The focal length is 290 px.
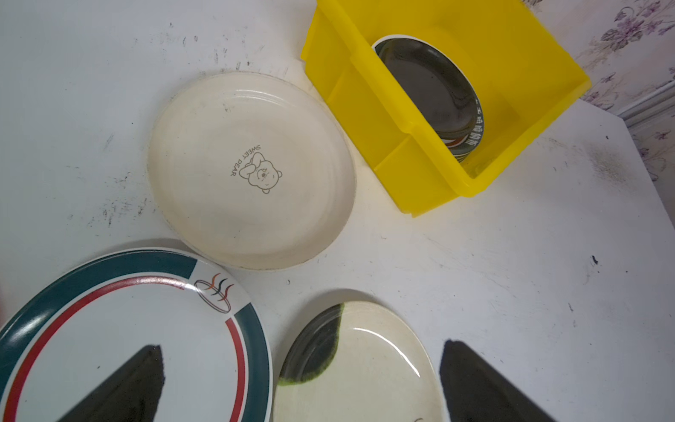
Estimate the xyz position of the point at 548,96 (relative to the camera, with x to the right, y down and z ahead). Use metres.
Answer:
(0.328, -0.169, 0.486)

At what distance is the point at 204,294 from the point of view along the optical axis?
224mm

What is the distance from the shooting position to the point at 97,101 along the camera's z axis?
0.24 m

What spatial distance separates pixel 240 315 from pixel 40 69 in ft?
0.91

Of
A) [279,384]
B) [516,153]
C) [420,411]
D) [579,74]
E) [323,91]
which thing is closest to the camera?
[279,384]

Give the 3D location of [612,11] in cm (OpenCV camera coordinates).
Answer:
(48.8, -33.7, 56.2)

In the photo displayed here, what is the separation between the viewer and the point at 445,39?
52.1 cm

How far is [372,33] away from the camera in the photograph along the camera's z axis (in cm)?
39.4

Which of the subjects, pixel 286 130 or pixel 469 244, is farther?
pixel 469 244

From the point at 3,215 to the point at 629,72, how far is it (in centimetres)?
102.4

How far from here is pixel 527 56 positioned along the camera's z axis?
48.3cm

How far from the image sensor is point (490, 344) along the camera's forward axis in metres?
0.34

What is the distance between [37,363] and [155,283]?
7.8 cm

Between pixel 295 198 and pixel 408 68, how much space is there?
0.773 feet

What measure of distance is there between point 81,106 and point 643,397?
70.0 cm

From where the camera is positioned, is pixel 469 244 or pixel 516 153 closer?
pixel 516 153

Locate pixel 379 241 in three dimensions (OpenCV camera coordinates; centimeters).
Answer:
(4.3, 3.1, 32.3)

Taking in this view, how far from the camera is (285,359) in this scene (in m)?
0.23

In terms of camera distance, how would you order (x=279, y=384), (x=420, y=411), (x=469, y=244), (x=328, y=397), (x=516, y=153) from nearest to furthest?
(x=279, y=384)
(x=328, y=397)
(x=420, y=411)
(x=516, y=153)
(x=469, y=244)

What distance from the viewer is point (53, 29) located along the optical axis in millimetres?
242

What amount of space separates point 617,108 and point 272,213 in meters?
0.89

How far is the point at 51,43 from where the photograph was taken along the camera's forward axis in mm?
238

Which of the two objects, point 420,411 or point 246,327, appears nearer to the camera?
point 246,327
